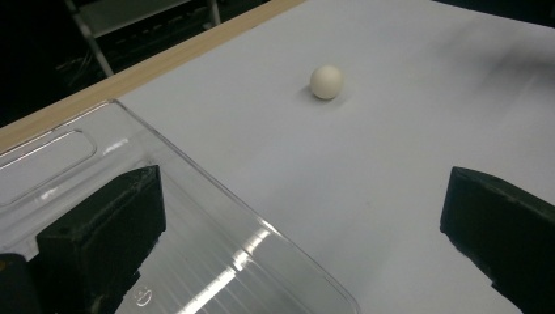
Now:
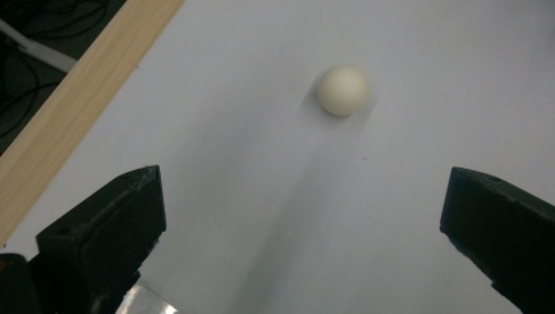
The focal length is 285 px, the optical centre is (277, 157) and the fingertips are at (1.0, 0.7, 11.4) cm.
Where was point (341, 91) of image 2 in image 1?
[324, 80]
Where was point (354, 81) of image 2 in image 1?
[333, 73]
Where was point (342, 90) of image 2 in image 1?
[325, 80]
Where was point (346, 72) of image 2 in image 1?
[327, 67]
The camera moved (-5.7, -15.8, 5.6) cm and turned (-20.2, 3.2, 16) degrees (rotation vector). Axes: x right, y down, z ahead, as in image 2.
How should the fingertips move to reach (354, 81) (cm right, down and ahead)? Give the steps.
Same point in image 1: (333, 73)
Lens distortion: small
Without the rotation = (333, 73) rotated by (20.2, -3.2, -16) degrees = (280, -66)
Parallax in y = -66 − 81 = -147 px
Pixels from centre = -66 − 157 = -223 px
Depth = (focal length × move down − pixels from centre × move ahead) ÷ parallax = (285 × (-15.8) − (-223) × 5.6) ÷ (-147) = (-4503 − (-1248.8)) ÷ (-147) = -3254.2 ÷ (-147) = 22.1 cm
Right of the camera = (x − centre x) × depth ÷ focal length = (354 − 277) × 22.1 ÷ 285 = 6.0 cm
Down from the camera = (y − centre y) × depth ÷ focal length = (81 − 157) × 22.1 ÷ 285 = -5.9 cm
Offset = (right, down, depth) − fingertips = (6.0, -5.9, 22.1) − (1.0, 0.7, 11.4) = (5.0, -6.6, 10.7) cm
Between the fingers? no
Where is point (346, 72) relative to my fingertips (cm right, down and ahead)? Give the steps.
Same point in image 1: (327, 67)
Lens distortion: small
Without the rotation = (327, 67) rotated by (20.2, -3.2, -16) degrees = (271, -72)
Parallax in y = -72 − 72 = -144 px
Pixels from centre = -72 − 157 = -229 px
Depth = (focal length × move down − pixels from centre × move ahead) ÷ parallax = (285 × (-15.8) − (-229) × 5.6) ÷ (-144) = (-4503 − (-1282.4)) ÷ (-144) = -3220.6 ÷ (-144) = 22.4 cm
Right of the camera = (x − centre x) × depth ÷ focal length = (346 − 277) × 22.4 ÷ 285 = 5.4 cm
Down from the camera = (y − centre y) × depth ÷ focal length = (72 − 157) × 22.4 ÷ 285 = -6.7 cm
Offset = (right, down, depth) − fingertips = (5.4, -6.7, 22.4) − (1.0, 0.7, 11.4) = (4.4, -7.4, 11.0) cm
Between the fingers? no
